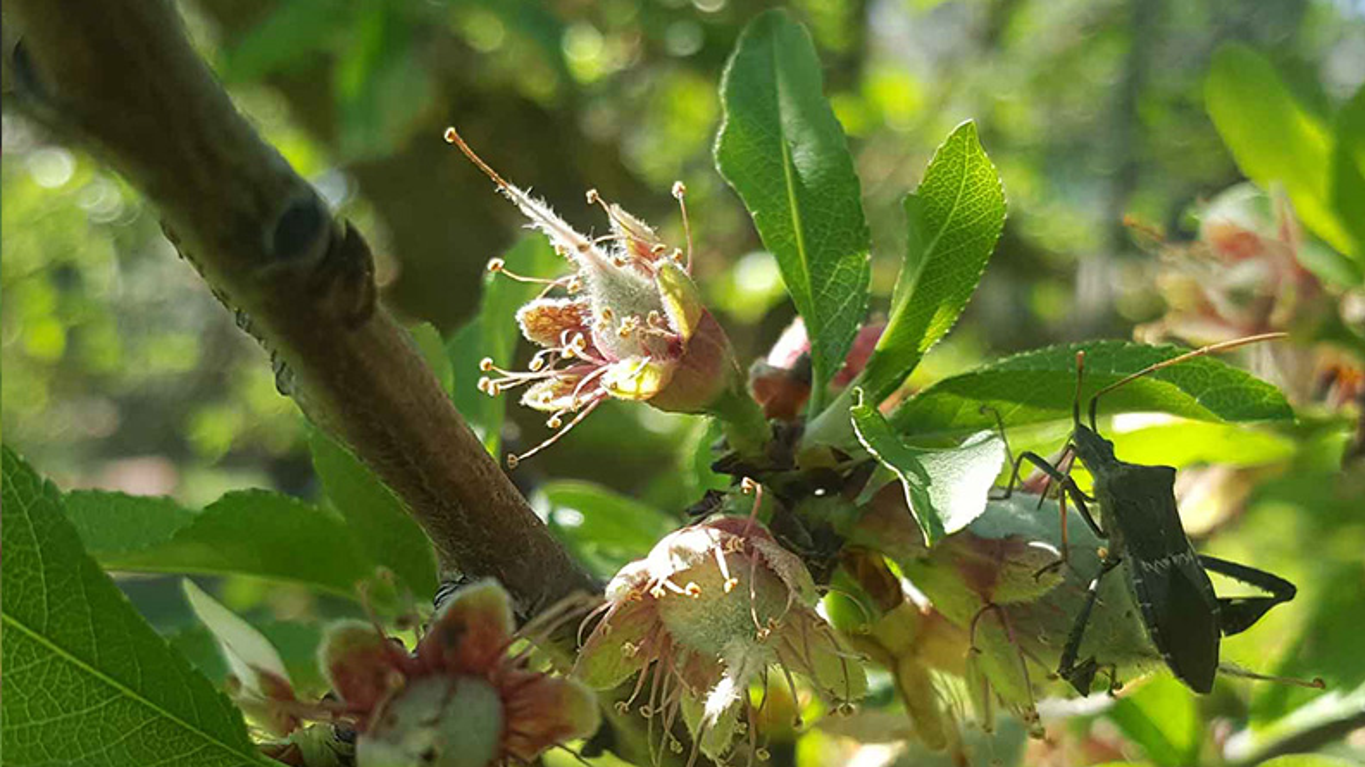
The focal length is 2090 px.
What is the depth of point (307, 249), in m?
0.101
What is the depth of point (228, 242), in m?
0.100
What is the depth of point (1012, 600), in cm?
12.9
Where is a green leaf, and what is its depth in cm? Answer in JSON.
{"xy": [1059, 386], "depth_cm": 12.9}
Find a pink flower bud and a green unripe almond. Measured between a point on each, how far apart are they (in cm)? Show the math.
Pink flower bud: at (450, 709), depth ≈ 11.5 cm
Green unripe almond: at (430, 742), depth ≈ 11.3 cm
Difference across the image ≈ 0.2 cm
Depth difference = 11.5 − 11.3 = 0.2 cm
Straight-line distance = √(difference across the image² + depth difference²) = √(0.2² + 0.2²) = 0.3 cm
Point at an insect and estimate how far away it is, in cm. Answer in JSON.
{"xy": [1150, 548], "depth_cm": 12.8}
